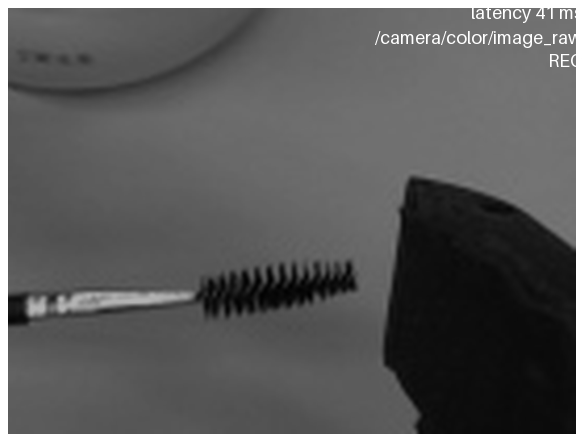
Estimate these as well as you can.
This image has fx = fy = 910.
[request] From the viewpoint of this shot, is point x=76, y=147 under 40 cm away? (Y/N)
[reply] Y.
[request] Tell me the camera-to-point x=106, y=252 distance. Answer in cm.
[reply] 19.7
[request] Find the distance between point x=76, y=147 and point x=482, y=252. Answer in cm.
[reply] 14.2
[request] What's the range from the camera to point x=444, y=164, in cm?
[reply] 21.4
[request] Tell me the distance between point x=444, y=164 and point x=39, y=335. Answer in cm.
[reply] 9.7
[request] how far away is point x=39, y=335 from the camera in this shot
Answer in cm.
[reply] 18.5
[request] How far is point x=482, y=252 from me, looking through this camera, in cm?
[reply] 9.0
